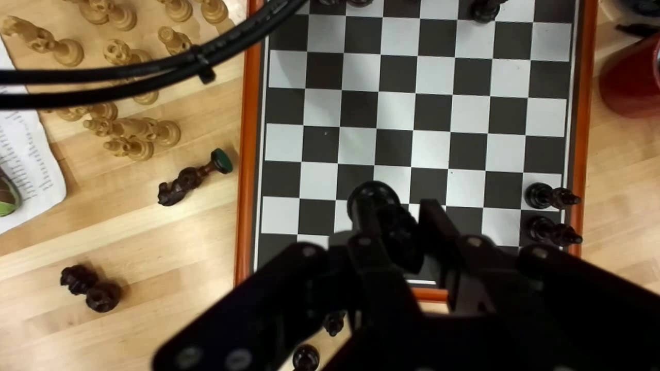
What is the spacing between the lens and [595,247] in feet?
1.379

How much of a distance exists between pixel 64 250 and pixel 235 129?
247mm

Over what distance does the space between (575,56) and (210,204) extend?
42.9 centimetres

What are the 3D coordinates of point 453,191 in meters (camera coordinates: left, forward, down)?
(-0.132, 0.406, 0.007)

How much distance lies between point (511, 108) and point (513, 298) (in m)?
0.359

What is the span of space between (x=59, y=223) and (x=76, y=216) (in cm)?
2.2

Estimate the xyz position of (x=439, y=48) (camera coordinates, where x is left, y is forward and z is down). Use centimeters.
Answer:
(-11.5, 40.2, -14.6)

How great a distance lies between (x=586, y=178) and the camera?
0.408m

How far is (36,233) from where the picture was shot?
443mm

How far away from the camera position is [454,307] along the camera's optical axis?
5.22 inches

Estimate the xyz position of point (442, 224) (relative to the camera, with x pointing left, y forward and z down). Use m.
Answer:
(-0.043, 0.146, 0.015)

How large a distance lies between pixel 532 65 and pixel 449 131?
11.0 centimetres

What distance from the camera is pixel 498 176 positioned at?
1.324 ft

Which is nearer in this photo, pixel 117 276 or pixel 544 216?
pixel 544 216

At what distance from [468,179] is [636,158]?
19.0 cm

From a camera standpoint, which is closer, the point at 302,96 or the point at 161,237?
the point at 302,96

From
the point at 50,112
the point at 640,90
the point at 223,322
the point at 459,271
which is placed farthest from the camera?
the point at 50,112

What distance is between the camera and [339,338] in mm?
432

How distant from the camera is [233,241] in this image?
0.435 meters

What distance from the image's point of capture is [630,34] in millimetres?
415

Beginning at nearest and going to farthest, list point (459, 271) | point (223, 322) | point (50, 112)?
point (223, 322) → point (459, 271) → point (50, 112)

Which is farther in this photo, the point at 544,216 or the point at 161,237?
the point at 161,237

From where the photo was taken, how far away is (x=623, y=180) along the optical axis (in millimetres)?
418
